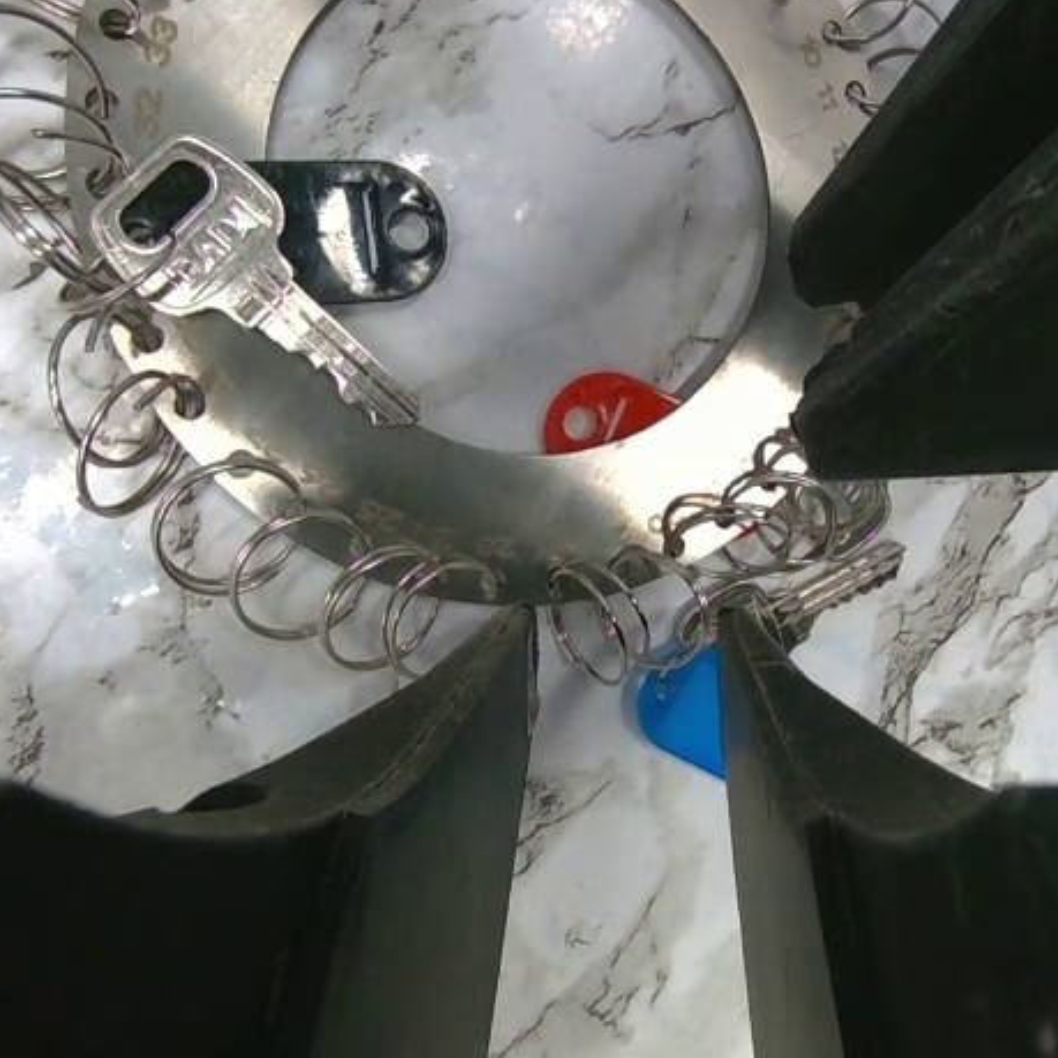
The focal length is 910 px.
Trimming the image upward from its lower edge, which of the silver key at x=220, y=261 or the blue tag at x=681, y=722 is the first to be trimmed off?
The blue tag
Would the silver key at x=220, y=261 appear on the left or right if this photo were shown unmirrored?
Left
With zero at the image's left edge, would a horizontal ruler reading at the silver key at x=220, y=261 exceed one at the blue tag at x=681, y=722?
No
